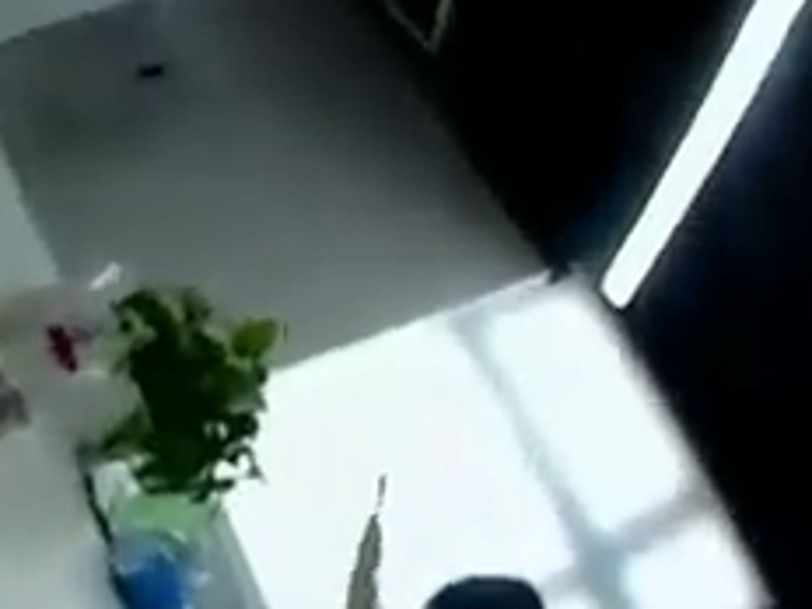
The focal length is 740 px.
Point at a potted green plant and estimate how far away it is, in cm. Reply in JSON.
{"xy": [194, 365], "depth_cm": 116.7}
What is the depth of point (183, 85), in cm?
334.3
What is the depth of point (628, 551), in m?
2.591
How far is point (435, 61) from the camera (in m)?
3.632
